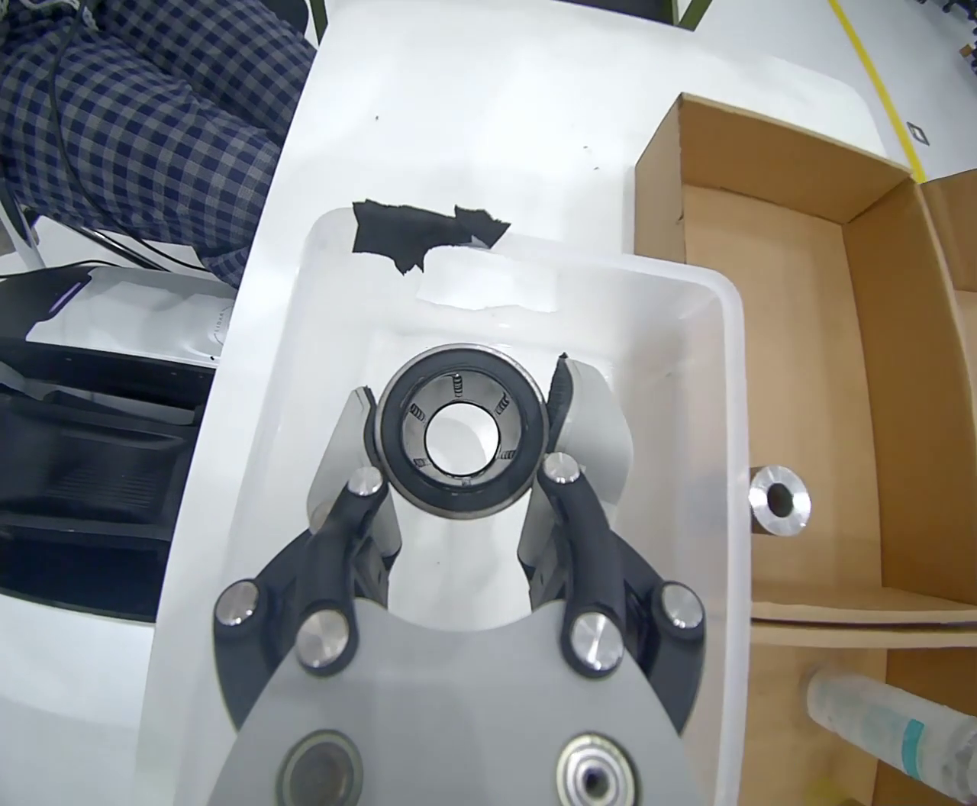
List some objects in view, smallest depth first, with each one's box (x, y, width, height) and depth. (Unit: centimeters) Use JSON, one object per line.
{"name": "black tape", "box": [353, 200, 157, 75], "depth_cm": 16.4}
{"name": "silver metal cylinder", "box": [749, 465, 63, 72], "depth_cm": 18.8}
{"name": "translucent plastic bin", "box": [184, 209, 566, 597], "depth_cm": 19.7}

